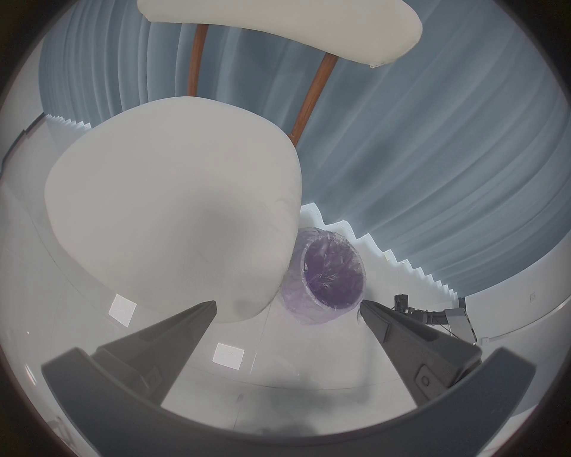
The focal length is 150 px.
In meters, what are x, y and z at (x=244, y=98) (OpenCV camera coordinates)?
(-0.122, -0.391, 0.367)

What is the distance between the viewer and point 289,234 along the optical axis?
6.50 inches

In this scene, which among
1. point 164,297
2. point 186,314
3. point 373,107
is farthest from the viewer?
point 373,107

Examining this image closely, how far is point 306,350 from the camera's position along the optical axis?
0.485 m

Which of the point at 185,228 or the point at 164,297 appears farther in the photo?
the point at 185,228

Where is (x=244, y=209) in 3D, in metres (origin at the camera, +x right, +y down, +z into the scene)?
(-0.042, -0.020, 0.153)

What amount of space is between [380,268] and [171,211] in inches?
39.98

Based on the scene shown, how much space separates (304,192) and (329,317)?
498 millimetres

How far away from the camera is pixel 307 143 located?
0.495 meters

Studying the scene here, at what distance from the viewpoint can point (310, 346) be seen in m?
0.499

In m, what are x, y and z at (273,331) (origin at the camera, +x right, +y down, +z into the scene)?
(-0.043, 0.364, 0.483)

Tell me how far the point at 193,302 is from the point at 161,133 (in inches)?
9.20

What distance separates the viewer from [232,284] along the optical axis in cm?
11.9

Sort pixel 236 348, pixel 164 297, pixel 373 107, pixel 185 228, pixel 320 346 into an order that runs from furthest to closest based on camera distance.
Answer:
pixel 320 346
pixel 236 348
pixel 373 107
pixel 185 228
pixel 164 297

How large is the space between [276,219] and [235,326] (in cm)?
46.7

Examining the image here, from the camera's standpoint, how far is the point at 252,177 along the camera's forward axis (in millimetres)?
177

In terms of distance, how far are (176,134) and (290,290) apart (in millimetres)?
415

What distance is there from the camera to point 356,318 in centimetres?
63.4

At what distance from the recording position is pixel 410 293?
32.82 inches

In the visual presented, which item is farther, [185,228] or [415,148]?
[415,148]

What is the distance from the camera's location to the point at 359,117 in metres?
0.373

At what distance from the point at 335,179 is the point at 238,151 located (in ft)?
1.673

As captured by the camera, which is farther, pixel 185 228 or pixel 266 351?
pixel 266 351
